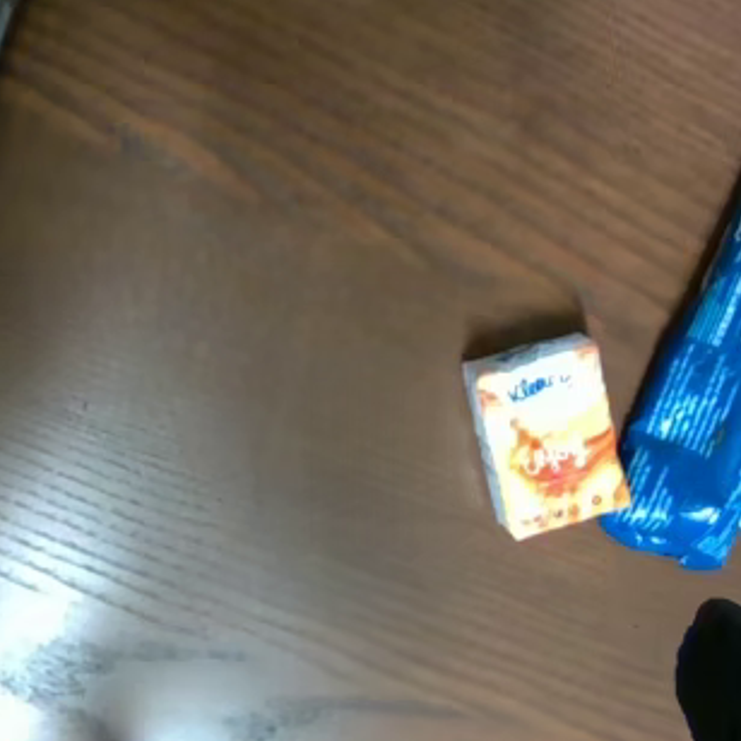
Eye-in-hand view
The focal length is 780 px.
1. Please check if the small orange box's width goes beyond 4 cm. Answer in JSON.
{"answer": true}
2. I want to know how far the small orange box is from the camera. I need it in cm. Answer in JSON.
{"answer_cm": 31.2}
3. How far is the blue Oreo pack from where the picture was taken in cm? Answer in JSON.
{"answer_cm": 33.0}
